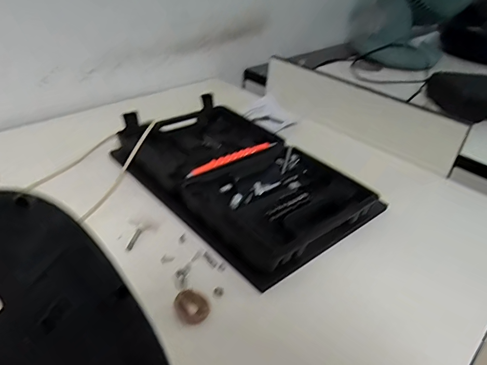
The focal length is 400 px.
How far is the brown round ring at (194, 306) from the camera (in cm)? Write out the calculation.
Opposite edges: (174, 306), (210, 307)
Physical span ≈ 3.5 cm
Span in pixels = √((210 − 174)² + (307 − 306)²) = 36 px
Distance = focal length × physical span ÷ span in pixels = 400 × 3.5 ÷ 36 = 38.9 cm
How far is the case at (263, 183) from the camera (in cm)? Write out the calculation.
Opposite edges: (173, 117), (323, 252)
Physical span ≈ 29.3 cm
Span in pixels = √((323 − 173)² + (252 − 117)²) = 202 px
Distance = focal length × physical span ÷ span in pixels = 400 × 29.3 ÷ 202 = 58.0 cm
